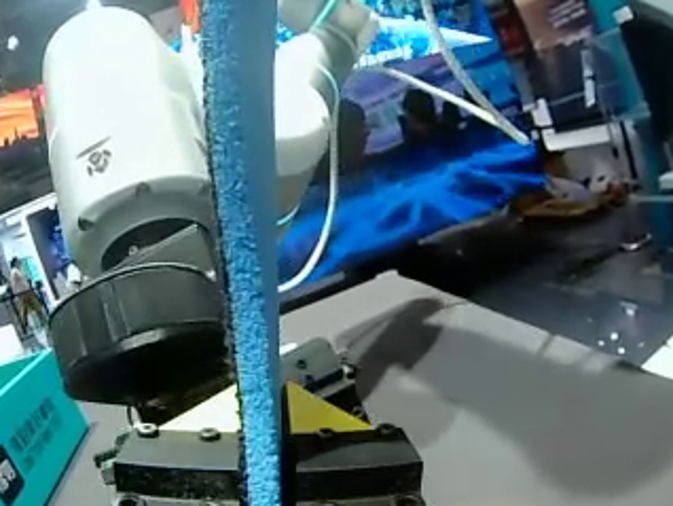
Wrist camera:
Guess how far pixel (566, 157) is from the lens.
roughly 3.780 m
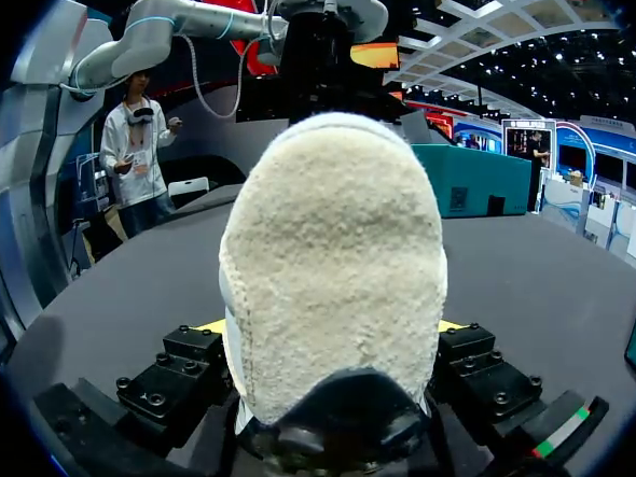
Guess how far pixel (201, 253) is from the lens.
roughly 0.284 m
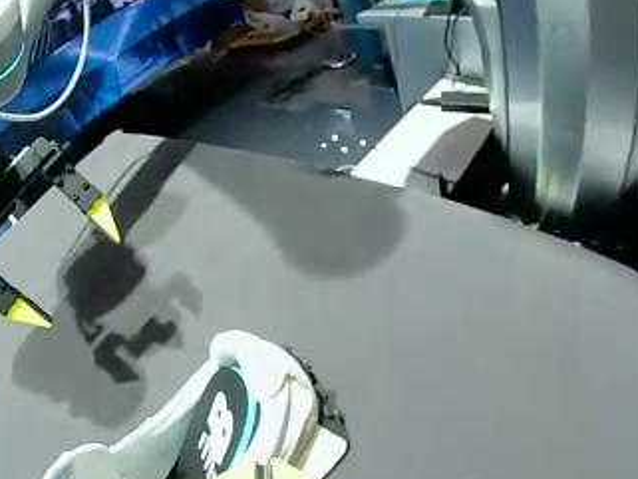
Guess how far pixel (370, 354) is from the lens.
roughly 0.331 m
